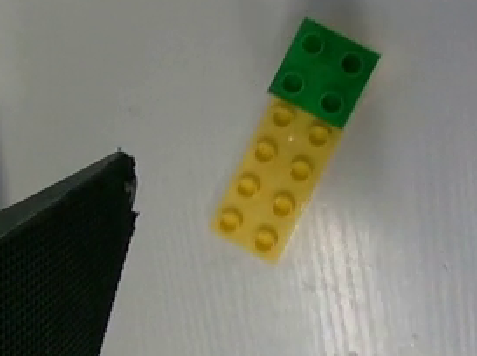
1. How wide is the square green brick at 325,70 from the gripper's point of view?
Probably around 1.2 in.
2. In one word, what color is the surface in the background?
White
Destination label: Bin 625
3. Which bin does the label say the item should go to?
Bin 625
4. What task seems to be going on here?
Handling or assembling toy bricks
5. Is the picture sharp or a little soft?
The picture is a little soft and lacks fine detail.
